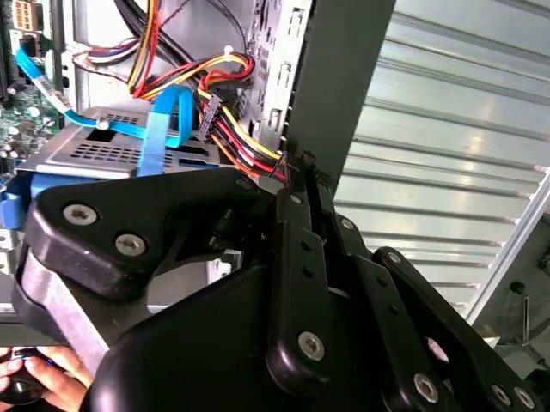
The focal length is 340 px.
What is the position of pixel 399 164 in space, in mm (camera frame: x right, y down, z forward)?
(147, -47, 399)

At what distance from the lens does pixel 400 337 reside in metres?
0.078

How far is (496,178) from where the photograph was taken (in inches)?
17.26

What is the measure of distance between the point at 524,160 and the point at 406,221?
17.0 cm

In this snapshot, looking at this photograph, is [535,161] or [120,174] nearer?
[120,174]

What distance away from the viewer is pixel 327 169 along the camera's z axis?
0.184 m

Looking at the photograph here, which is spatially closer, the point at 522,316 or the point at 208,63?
the point at 208,63

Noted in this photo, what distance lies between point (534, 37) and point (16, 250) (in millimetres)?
499

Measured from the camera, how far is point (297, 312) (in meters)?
0.071

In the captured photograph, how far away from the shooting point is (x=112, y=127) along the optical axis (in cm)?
24.3

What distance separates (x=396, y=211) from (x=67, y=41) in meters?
0.386

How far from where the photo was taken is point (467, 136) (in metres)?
0.400

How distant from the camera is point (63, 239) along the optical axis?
0.065 metres

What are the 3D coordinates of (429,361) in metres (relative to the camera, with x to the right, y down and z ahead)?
(0.034, 0.035, 0.075)

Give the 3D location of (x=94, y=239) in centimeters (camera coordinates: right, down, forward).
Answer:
(-3.6, 0.7, 6.7)

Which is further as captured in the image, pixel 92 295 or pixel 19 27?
pixel 19 27

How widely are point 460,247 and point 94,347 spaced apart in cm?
52.0

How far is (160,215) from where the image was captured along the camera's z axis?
8.3cm

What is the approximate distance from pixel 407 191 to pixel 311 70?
0.305 m

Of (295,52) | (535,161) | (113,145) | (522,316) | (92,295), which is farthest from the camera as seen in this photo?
(522,316)

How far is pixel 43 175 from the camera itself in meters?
0.180

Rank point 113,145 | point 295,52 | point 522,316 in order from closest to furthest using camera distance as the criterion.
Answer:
point 295,52
point 113,145
point 522,316

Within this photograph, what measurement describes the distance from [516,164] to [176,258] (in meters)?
0.484
